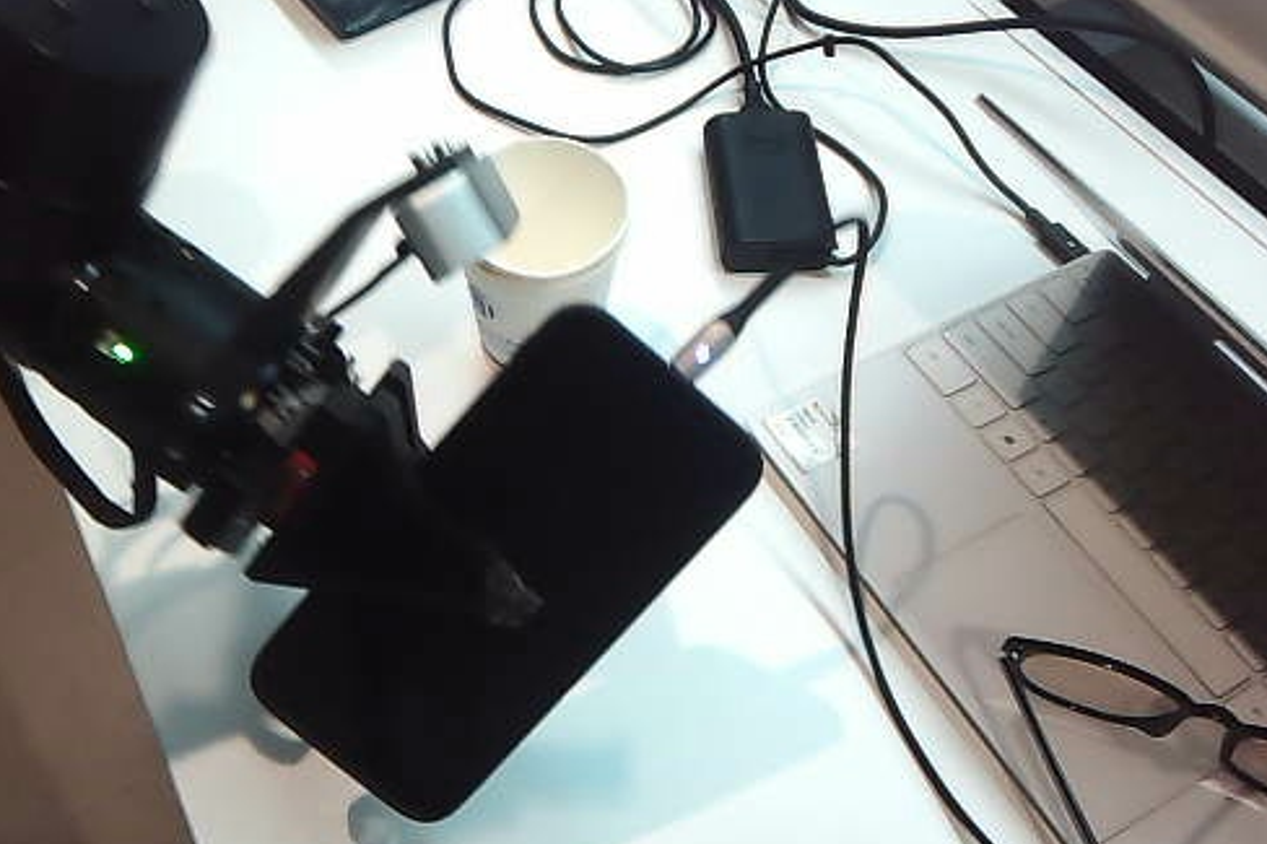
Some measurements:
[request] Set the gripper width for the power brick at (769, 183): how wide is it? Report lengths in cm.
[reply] 5.4 cm
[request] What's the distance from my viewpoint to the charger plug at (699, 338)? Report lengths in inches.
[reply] 20.1 in
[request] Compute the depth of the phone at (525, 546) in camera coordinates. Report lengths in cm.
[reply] 37.1 cm
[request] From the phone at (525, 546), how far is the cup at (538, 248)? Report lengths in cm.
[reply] 15.3 cm
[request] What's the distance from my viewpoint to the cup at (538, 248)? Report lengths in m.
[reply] 0.478 m
